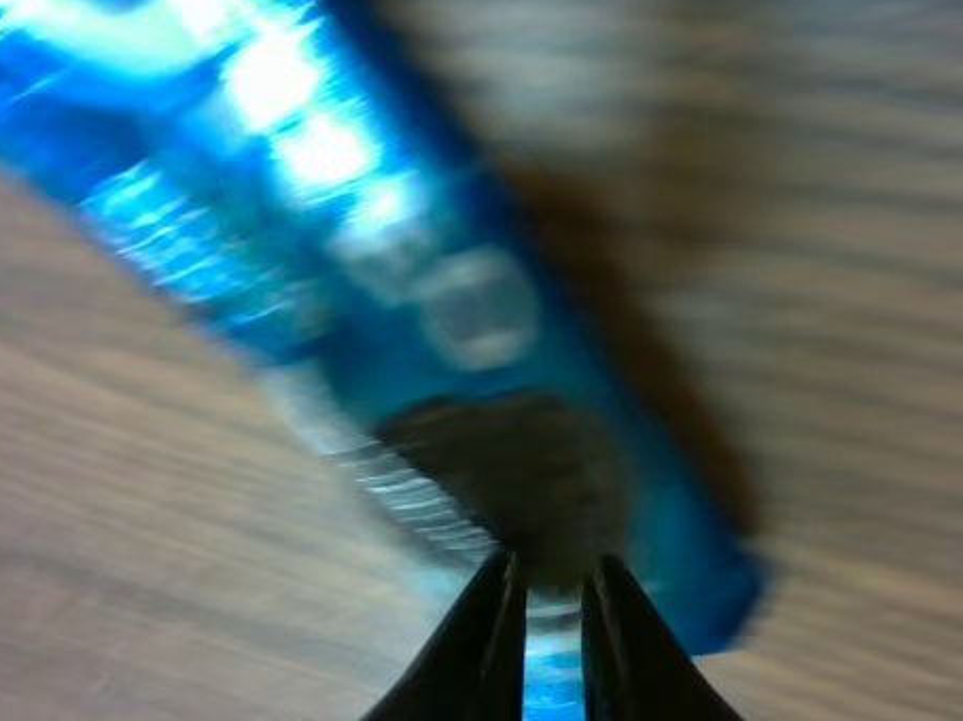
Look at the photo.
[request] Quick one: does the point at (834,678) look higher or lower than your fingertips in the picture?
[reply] Lower.
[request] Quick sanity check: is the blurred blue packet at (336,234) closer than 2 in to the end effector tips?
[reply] No.
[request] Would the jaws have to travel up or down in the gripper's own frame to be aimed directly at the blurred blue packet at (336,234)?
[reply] Up.
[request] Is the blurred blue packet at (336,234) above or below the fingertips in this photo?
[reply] Above.
